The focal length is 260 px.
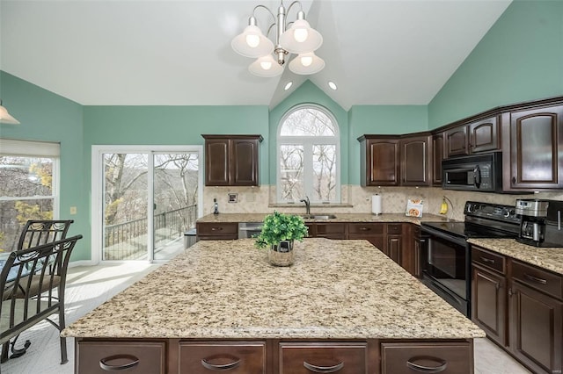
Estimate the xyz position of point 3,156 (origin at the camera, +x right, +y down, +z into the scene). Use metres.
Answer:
(-3.91, -0.43, 3.62)

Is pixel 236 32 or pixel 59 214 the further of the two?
pixel 59 214

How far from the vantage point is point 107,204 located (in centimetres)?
468

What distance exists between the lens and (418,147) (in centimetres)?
397

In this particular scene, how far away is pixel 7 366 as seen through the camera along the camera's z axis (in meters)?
2.13

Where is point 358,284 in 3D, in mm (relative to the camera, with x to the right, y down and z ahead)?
(400, 506, 1337)

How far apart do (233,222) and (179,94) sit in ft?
7.74

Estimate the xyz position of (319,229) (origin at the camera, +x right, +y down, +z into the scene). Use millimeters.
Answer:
(578, 644, 3881)

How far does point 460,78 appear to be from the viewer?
3.78m

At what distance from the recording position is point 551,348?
5.80 feet

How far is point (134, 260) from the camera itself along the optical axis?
15.3 ft

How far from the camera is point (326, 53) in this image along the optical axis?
3895mm

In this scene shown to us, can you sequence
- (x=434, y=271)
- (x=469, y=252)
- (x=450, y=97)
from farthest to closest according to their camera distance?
(x=450, y=97) → (x=434, y=271) → (x=469, y=252)

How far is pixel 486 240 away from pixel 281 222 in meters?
2.07

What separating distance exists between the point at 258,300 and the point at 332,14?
3413 millimetres

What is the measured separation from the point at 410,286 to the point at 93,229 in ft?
17.0

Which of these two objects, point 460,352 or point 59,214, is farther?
point 59,214

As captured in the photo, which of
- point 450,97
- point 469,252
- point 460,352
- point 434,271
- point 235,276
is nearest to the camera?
point 460,352

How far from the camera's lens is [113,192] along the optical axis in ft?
15.3

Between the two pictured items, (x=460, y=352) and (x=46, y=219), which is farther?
(x=46, y=219)

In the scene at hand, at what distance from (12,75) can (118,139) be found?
149 centimetres

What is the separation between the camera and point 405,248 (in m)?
3.84

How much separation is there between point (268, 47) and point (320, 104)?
10.7ft
